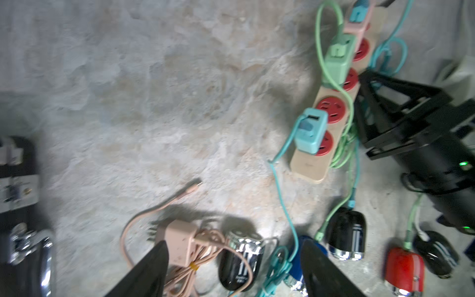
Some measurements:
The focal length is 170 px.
Coming at the beige power strip from the side opposite the gripper: is that from the left or right in the image?
right

Which thirds line would the green adapter have to cross the centre of the frame to reach: left or right?
left

